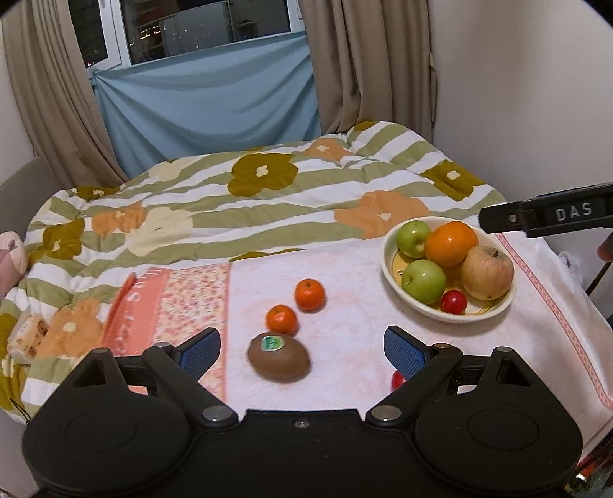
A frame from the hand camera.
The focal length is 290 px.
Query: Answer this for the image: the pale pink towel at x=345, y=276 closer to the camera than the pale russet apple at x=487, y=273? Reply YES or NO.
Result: NO
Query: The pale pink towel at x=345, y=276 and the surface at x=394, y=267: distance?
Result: About 7.0 centimeters
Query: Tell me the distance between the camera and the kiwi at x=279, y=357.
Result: About 27.4 centimeters
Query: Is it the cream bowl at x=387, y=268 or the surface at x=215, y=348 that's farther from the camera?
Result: The cream bowl at x=387, y=268
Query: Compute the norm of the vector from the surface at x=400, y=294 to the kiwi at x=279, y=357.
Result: About 15.4 centimeters
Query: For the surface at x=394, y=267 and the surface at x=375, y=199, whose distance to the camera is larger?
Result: The surface at x=375, y=199
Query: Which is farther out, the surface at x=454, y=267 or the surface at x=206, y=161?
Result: The surface at x=206, y=161
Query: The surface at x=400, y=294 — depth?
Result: About 31.5 centimeters
